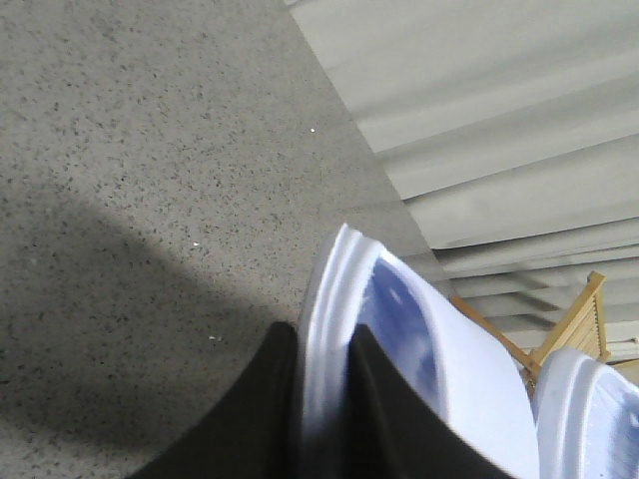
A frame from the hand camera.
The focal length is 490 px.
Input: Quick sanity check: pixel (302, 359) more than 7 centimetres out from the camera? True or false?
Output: True.
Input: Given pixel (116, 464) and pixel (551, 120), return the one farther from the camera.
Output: Farther: pixel (551, 120)
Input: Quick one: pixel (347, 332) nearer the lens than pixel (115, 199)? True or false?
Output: True.
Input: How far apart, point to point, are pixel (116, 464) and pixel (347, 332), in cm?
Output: Straight line: 20.0 centimetres.
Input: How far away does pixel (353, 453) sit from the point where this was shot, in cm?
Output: Looks like 9.0 centimetres.
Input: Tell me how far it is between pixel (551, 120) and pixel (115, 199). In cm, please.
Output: roughly 58.4 centimetres
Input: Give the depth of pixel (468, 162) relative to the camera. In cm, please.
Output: Its depth is about 71.4 centimetres.
